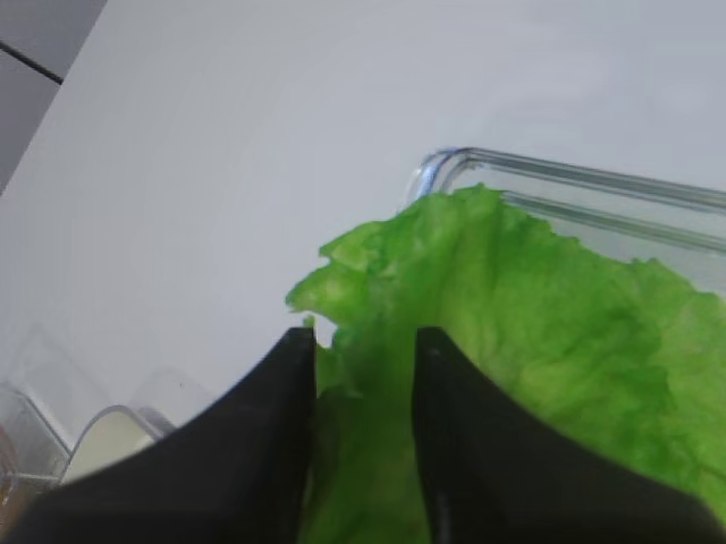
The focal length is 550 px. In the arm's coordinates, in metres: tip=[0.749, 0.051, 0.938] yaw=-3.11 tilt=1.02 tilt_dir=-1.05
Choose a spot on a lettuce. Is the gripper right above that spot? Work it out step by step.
Lettuce: pixel (533, 341)
Going straight down, the gripper lands at: (364, 368)
Error right in the picture ~ 0.023 m
Error up in the picture ~ 0.013 m
Picture right, in the arm's axes = (cos(yaw), sin(yaw)) = (cos(-3.11), sin(-3.11)) = (-1.000, -0.032)
Picture up, in the arm's axes = (-sin(yaw), cos(yaw)) = (0.032, -1.000)
Move = error right * picture right + error up * picture up = 0.023 * (-1.000, -0.032) + 0.013 * (0.032, -1.000) = (-0.023, -0.014) m
New position = tip + move = (0.749, 0.051) + (-0.023, -0.014) = (0.726, 0.037) m
Distance to move = sqrt((-0.023)**2 + (-0.014)**2) = 0.027 m
Lined up (within 0.02 m)? 0.027 >= 0.02, so no
